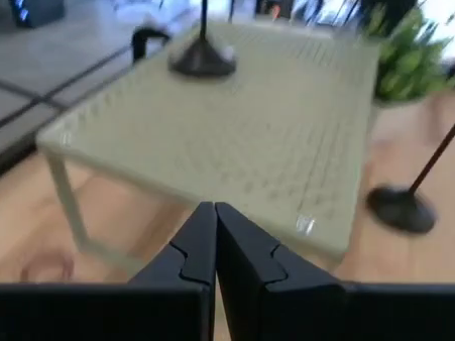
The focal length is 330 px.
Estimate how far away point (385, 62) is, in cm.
37.7
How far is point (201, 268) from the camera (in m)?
0.063
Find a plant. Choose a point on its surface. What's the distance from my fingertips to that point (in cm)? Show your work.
Where the fingertips would meet: pixel (216, 220), depth: about 11.0 cm
Plant: pixel (411, 75), depth: about 37.1 cm
Ahead = object depth - fingertip depth = 37.1 - 11.0 = 26.1 cm
Right of the fingertips: about 24.9 cm
Down from the fingertips: about -12.0 cm
Total distance = sqrt(ahead^2 + right^2 + down^2) = sqrt(26.1^2 + 24.9^2 + (-12.0)^2) = 38.0 cm
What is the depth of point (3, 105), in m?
2.157
